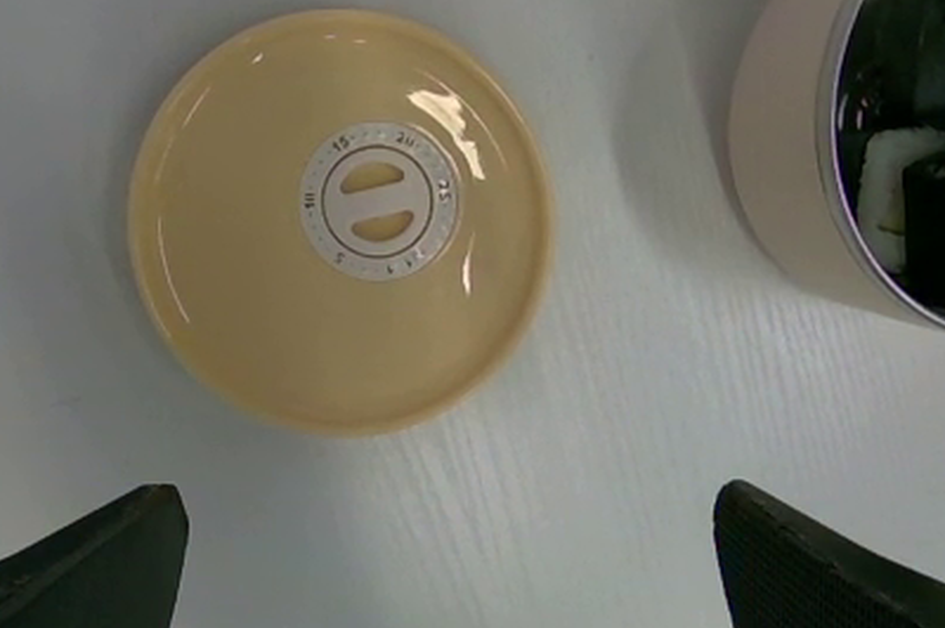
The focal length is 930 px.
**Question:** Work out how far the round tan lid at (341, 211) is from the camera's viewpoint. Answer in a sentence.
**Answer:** The round tan lid at (341, 211) lies at roughly 0.254 m from the camera.

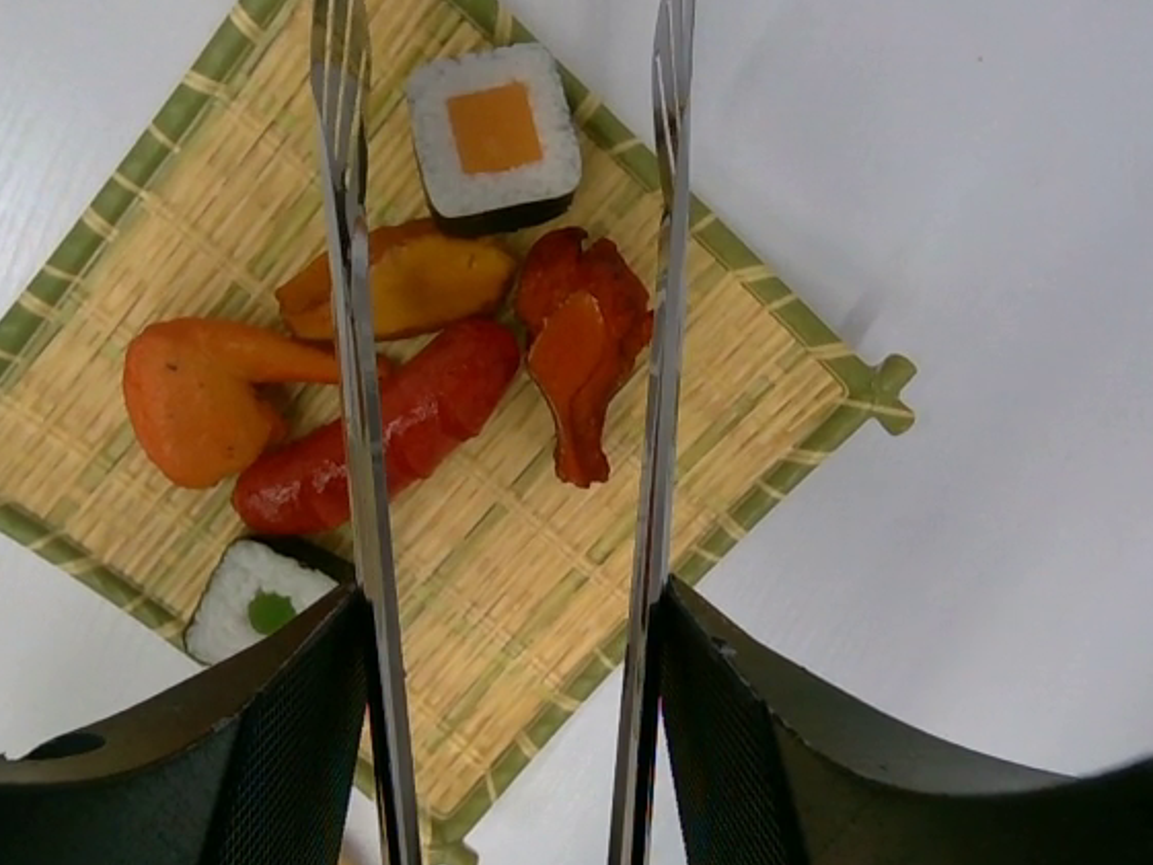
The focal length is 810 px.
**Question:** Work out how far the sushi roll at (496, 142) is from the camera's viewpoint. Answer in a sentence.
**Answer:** The sushi roll at (496, 142) lies at roughly 0.203 m from the camera.

